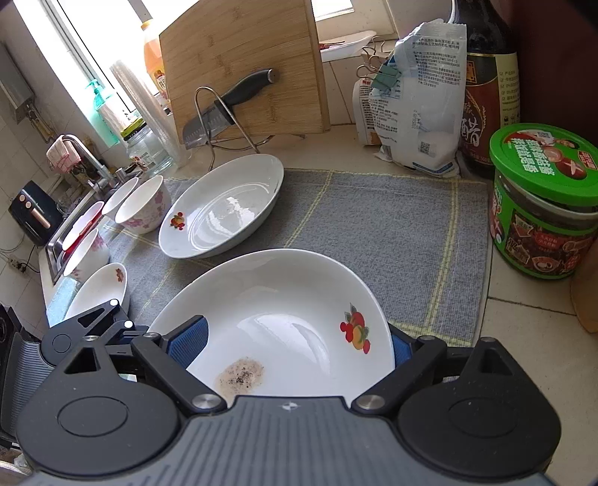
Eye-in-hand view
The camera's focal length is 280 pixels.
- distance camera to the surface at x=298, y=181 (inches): 13.4
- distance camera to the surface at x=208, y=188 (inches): 15.3
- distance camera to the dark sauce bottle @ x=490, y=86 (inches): 5.9
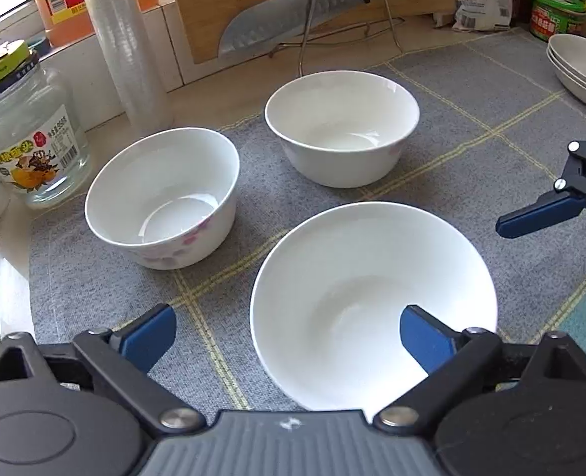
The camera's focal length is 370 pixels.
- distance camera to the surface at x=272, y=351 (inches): 6.4
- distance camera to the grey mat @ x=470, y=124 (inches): 12.7
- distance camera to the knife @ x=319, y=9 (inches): 13.7
